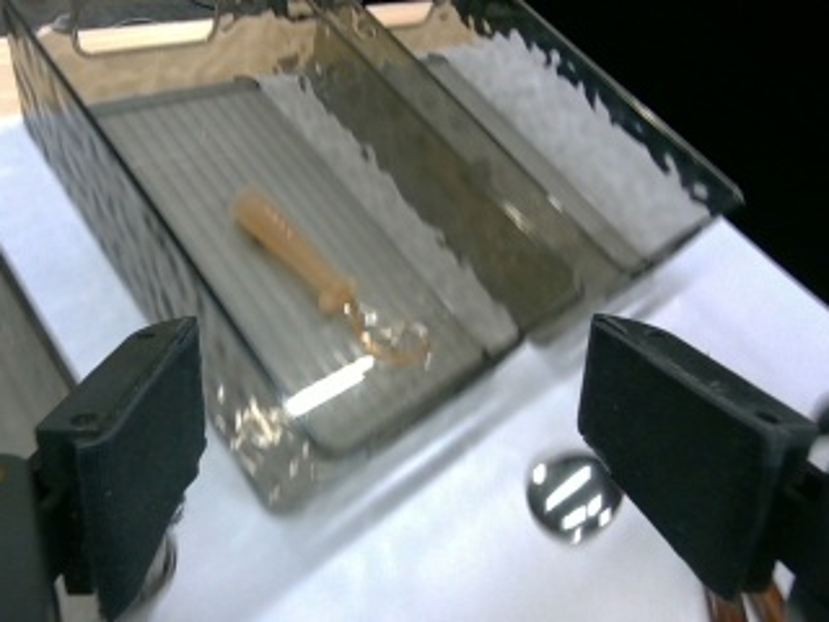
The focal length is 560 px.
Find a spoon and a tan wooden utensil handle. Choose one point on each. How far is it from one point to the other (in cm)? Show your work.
Spoon: pixel (392, 340), depth ~ 29.8 cm
Tan wooden utensil handle: pixel (255, 213), depth ~ 29.8 cm
Offset in the image plane ~ 9.9 cm
Depth offset = 29.8 - 29.8 = 0.0 cm
Total distance = sqrt(offset in the image plane**2 + depth offset**2) = sqrt(9.9**2 + 0.0**2) = 9.9 cm
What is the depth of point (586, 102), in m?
0.40
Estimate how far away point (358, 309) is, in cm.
30.1
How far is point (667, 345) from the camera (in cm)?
8.7
